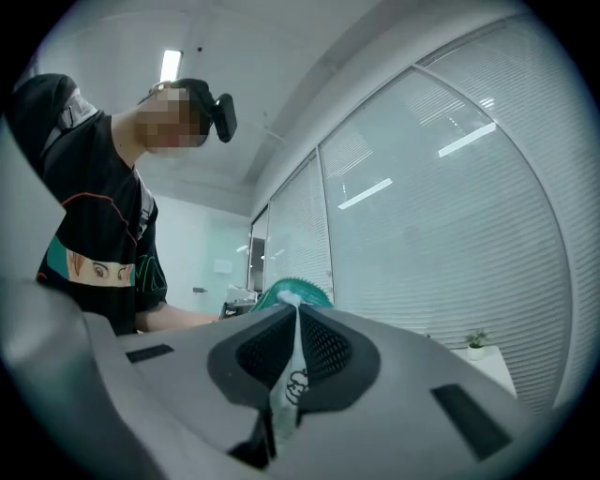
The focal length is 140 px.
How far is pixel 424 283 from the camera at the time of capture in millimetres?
443

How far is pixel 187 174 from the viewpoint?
2.35m

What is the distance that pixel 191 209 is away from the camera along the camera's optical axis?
7.335 feet

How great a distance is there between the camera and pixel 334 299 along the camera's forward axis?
0.80 metres

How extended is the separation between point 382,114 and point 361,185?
21.66 inches

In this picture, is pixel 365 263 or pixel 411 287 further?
pixel 365 263

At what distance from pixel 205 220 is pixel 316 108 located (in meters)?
2.54

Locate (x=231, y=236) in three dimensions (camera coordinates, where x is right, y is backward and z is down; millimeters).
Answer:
(-1324, -2522, -22)

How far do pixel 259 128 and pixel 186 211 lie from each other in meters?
1.94

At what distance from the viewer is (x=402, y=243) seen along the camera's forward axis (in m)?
0.55

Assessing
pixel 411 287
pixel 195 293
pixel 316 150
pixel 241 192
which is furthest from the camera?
pixel 241 192

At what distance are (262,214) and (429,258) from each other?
2.40m

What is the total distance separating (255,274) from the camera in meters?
2.44

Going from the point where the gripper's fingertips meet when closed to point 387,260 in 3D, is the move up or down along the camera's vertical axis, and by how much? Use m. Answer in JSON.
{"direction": "down", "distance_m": 0.051}

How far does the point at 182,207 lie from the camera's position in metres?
2.15

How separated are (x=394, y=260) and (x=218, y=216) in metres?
2.83

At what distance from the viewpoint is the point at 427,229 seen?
0.47 m

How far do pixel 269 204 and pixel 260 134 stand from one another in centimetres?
125.3

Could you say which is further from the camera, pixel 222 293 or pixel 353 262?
pixel 222 293

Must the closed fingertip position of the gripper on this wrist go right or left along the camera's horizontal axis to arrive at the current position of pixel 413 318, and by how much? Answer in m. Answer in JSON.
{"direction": "right", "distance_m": 0.465}

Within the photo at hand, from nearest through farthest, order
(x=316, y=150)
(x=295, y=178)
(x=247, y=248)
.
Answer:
(x=316, y=150) → (x=295, y=178) → (x=247, y=248)

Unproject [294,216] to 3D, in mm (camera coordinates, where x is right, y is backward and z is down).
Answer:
(-62, -1391, -216)

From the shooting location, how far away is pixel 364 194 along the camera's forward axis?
77.0cm

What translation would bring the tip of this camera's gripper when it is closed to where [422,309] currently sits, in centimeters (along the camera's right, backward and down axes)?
(48.5, -31.5, 23.1)

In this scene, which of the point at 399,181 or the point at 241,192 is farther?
the point at 241,192

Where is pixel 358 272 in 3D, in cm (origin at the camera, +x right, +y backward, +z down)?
(30.6, -71.3, 18.4)

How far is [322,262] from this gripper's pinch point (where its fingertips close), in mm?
848
